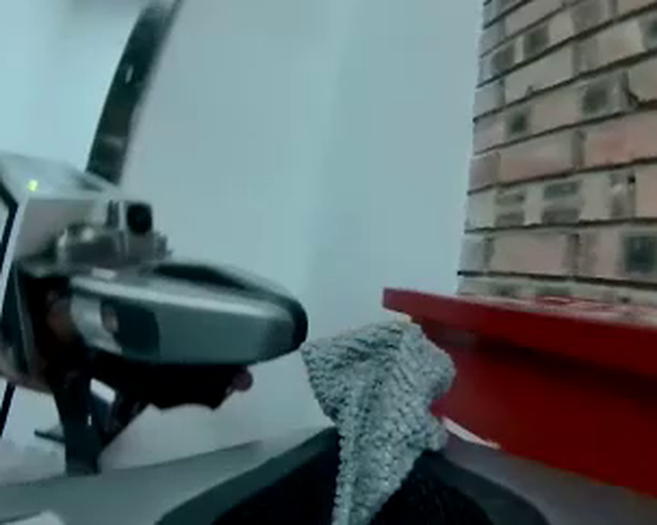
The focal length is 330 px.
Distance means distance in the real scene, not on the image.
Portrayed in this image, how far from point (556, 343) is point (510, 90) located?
0.43 meters

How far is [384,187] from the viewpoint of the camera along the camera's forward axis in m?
0.49

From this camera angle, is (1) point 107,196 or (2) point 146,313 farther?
(1) point 107,196

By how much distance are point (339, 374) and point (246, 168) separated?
463mm

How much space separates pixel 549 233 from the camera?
1.052 ft

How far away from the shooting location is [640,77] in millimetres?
218

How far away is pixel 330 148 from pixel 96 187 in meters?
0.39

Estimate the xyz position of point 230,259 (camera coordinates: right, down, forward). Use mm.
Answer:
(-152, -5, 505)

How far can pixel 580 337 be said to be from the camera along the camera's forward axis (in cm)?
10.1

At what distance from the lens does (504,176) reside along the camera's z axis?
395 millimetres

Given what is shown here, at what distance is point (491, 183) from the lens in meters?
0.42

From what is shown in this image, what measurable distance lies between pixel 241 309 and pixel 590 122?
392mm

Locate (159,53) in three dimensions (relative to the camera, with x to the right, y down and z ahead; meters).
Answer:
(-0.282, -0.338, 0.461)

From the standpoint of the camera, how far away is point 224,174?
49.9cm

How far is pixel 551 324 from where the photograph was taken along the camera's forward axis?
11.3cm

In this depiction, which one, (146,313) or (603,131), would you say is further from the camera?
(603,131)
